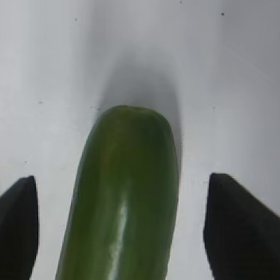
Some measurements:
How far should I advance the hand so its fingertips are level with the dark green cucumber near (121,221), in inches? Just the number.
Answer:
0.9
